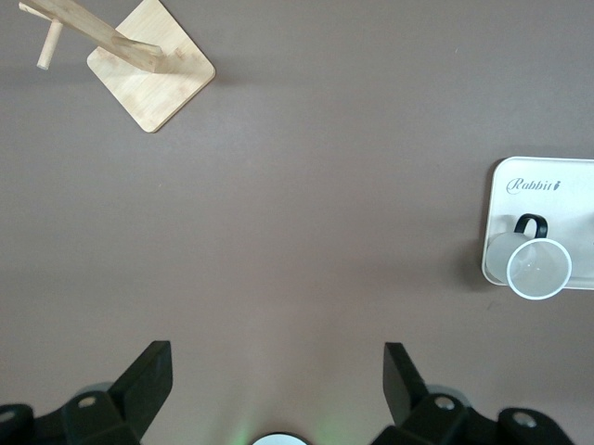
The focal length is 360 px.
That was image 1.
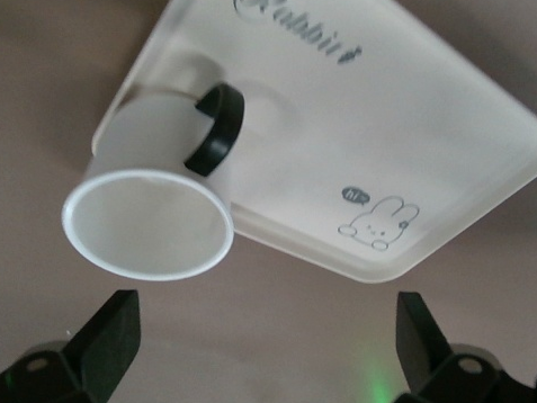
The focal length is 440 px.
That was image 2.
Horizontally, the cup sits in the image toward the left.
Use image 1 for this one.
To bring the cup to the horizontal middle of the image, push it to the left.
